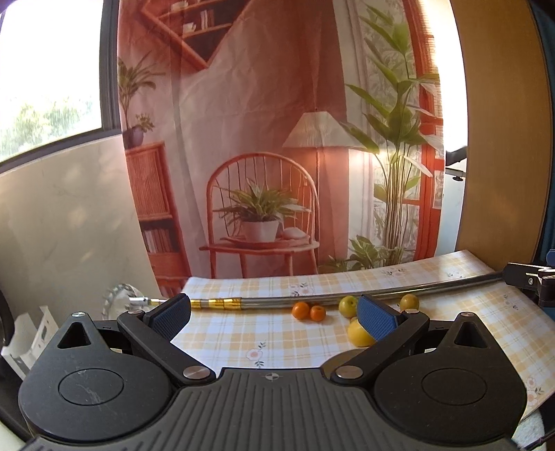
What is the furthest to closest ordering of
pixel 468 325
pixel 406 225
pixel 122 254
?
pixel 122 254, pixel 406 225, pixel 468 325

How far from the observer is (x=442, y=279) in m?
0.563

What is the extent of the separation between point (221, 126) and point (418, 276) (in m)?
0.744

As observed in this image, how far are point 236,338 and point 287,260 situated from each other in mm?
511

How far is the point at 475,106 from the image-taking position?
0.522 metres

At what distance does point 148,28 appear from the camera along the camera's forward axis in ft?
2.115

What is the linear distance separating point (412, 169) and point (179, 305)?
878 millimetres

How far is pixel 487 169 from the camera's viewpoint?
22.05 inches

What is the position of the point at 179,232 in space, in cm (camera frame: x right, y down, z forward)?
(-35.8, -0.8, 95.1)

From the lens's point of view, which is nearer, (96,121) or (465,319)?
(465,319)

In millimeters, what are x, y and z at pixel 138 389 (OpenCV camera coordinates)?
(-33, 38, 49)

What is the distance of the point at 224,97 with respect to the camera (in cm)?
74.9

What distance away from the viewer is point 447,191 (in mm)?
936

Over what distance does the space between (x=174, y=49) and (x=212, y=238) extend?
2.361ft

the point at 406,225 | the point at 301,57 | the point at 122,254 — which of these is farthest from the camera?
the point at 122,254

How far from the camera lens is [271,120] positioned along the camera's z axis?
769mm

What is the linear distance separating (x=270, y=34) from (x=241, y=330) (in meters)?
0.850

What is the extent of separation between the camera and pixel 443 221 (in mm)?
884

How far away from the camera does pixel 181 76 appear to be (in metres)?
0.725

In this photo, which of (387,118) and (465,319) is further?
(387,118)

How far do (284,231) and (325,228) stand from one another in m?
0.146

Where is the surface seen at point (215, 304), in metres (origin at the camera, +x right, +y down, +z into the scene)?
(-0.127, 0.156, 0.554)
